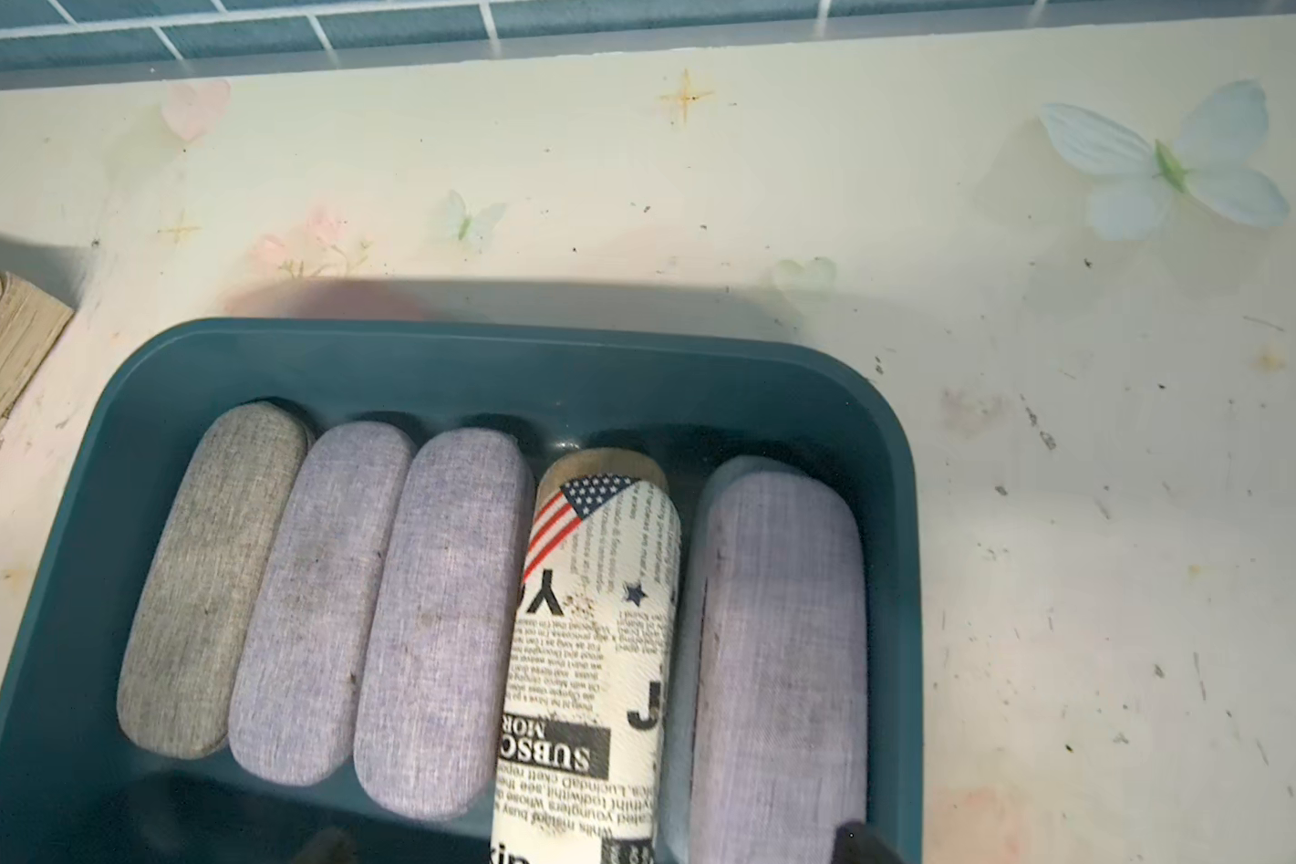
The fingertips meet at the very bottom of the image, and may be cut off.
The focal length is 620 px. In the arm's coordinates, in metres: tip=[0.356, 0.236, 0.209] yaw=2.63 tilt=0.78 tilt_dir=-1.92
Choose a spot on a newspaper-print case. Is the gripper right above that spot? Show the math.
Newspaper-print case: at (587, 692)
Spot straight below the gripper: (631, 771)
Offset right in the image ~ -0.015 m
Offset up in the image ~ 0.023 m
Image right, in the arm's axes = (cos(yaw), sin(yaw)) = (cos(2.63), sin(2.63)) = (-0.872, 0.490)
Image up, in the arm's axes = (-sin(yaw), cos(yaw)) = (-0.490, -0.872)
Move = offset right * image right + offset up * image up = -0.015 * (-0.872, 0.490) + 0.023 * (-0.490, -0.872) = (0.002, -0.027) m
Goal = tip + move = (0.356, 0.236) + (0.002, -0.027) = (0.358, 0.209) m
Distance to move = sqrt(0.002**2 + (-0.027)**2) = 0.027 m
Lined up (within 0.02 m)? 0.027 >= 0.02, so no
